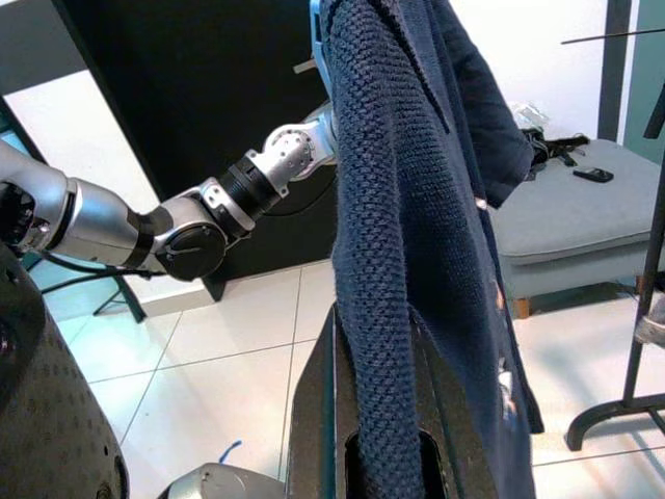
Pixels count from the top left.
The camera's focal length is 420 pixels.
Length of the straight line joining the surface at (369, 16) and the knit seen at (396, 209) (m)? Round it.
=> Straight line: 0.03 m.
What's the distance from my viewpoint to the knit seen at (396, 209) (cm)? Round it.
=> Maybe 7 cm.
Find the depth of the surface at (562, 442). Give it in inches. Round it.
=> 37 in from the camera.
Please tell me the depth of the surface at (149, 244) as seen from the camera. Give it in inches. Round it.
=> 15 in.
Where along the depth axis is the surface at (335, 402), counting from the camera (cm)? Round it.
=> I'd estimate 7 cm.
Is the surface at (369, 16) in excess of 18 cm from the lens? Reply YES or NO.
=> NO
